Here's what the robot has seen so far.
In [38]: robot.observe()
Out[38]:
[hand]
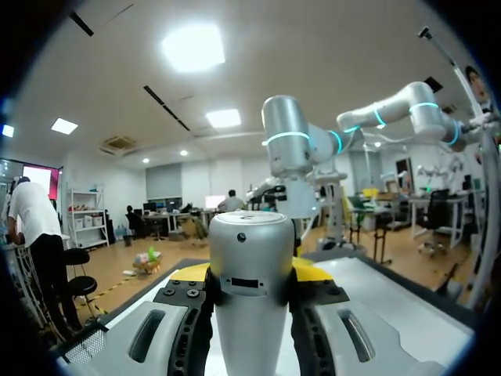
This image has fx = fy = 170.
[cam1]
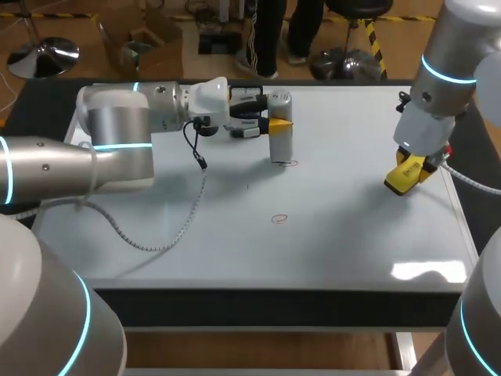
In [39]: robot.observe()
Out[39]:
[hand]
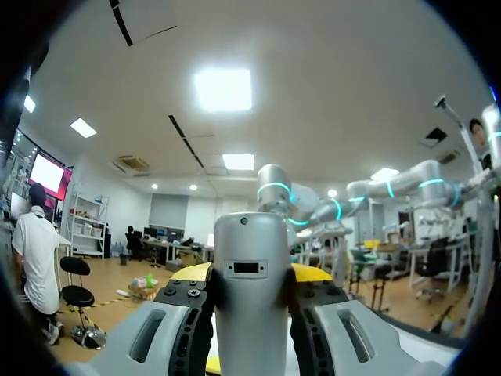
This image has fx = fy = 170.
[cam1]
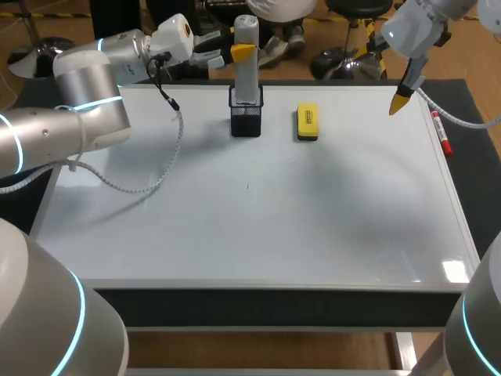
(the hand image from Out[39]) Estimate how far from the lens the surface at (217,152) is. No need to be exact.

From the lens, the surface at (217,152) is about 3.0 metres away.

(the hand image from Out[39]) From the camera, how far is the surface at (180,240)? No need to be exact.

The surface at (180,240) appears at a camera distance of 4.6 metres.

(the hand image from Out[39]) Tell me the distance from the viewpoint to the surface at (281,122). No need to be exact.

Looking through the camera, the surface at (281,122) is about 2.2 metres away.

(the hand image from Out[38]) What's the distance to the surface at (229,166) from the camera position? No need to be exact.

The scene depth at the surface at (229,166) is 4.9 metres.

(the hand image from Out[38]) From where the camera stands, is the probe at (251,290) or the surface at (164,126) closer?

Between the probe at (251,290) and the surface at (164,126), the one closer to the camera is the probe at (251,290).

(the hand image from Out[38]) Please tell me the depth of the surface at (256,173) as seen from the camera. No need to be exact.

The range from the camera to the surface at (256,173) is 4.9 metres.

